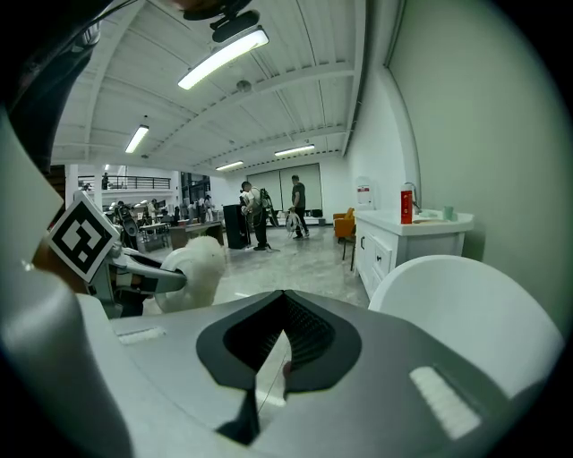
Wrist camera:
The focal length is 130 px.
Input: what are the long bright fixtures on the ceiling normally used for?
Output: they're used to light up the room.
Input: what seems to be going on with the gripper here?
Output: maybe testing or moving a robot gripper in a workshop
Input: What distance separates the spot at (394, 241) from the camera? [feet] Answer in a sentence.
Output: The range from the camera to the spot at (394, 241) is 1.8 feet.
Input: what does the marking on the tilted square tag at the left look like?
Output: it's a blocky black and white pattern, like a fiducial marker.
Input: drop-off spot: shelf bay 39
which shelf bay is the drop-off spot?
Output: shelf bay 39
